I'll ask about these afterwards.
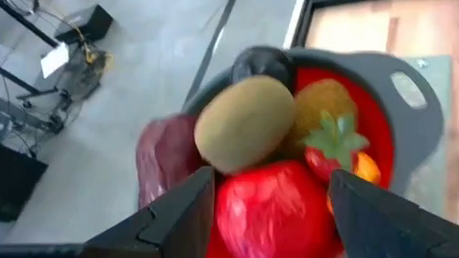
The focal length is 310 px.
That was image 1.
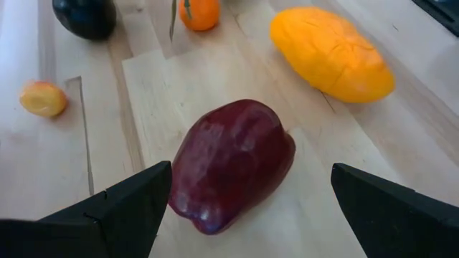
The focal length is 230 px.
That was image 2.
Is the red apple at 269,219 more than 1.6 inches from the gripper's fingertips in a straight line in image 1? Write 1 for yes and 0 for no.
1
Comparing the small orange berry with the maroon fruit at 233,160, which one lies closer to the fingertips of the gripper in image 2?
the maroon fruit
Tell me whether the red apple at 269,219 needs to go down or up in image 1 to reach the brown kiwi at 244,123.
up
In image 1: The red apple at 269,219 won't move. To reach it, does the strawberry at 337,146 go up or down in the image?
down
